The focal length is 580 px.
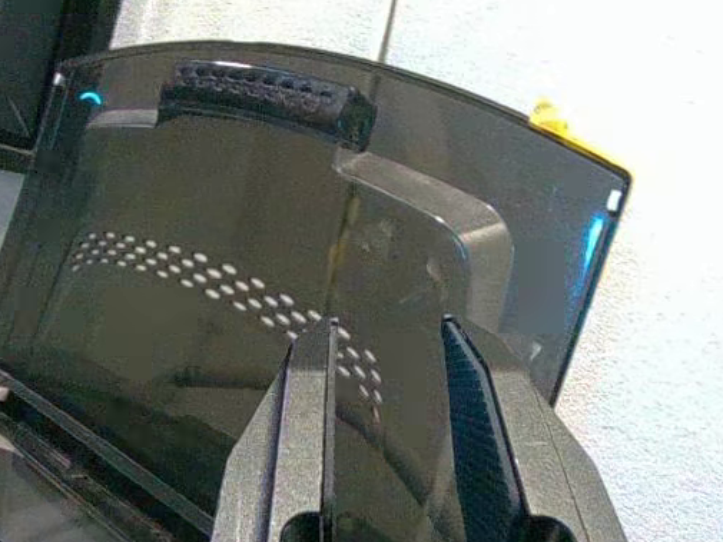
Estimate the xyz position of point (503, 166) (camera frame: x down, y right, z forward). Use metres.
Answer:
(-0.052, 0.070, 0.291)

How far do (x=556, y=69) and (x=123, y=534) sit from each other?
18.05 inches

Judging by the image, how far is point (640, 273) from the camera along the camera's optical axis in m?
0.42

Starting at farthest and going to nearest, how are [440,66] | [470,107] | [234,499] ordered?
[440,66]
[470,107]
[234,499]

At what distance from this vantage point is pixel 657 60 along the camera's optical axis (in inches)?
16.81

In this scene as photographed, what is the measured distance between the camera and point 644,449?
420 millimetres

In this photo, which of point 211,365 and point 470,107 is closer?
point 470,107

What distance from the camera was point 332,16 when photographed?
1.820 ft

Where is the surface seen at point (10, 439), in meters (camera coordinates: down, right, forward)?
(0.129, -0.267, 0.431)

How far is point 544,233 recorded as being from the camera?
29.2cm

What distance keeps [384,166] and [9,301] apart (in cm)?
35.4

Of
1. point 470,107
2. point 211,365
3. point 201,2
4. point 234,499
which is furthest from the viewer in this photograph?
point 201,2

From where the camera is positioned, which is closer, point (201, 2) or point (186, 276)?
point (186, 276)

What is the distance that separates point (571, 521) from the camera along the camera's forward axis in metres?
0.07

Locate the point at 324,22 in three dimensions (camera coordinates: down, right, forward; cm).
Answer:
(-24.3, -3.6, 55.9)

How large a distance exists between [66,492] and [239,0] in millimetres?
500

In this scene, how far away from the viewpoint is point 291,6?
0.58 m

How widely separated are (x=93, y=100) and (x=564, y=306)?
1.196ft

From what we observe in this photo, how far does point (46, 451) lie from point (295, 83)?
0.33 meters

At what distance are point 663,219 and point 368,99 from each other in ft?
0.80

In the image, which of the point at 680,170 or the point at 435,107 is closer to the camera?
the point at 435,107

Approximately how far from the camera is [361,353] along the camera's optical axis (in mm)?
315

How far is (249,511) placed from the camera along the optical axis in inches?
2.75
